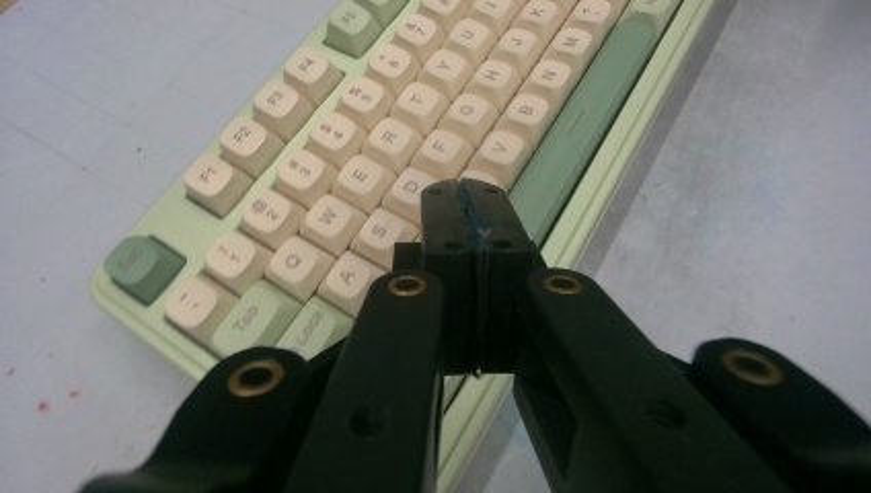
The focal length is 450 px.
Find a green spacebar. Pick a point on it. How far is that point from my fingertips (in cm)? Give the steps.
Where the fingertips would meet: at (455, 227), depth ≈ 10.8 cm
Green spacebar: at (580, 114), depth ≈ 15.9 cm
Forward = object depth - fingertip depth = 15.9 - 10.8 = 5.1 cm
Right of the fingertips ≈ 4.7 cm
Down from the fingertips ≈ -4.3 cm
Straight-line distance = √(forward² + right² + down²) = √(5.1² + 4.7² + (-4.3)²) = 8.2 cm
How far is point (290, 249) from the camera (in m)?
0.148
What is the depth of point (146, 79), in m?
0.240
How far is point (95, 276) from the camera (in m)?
0.156
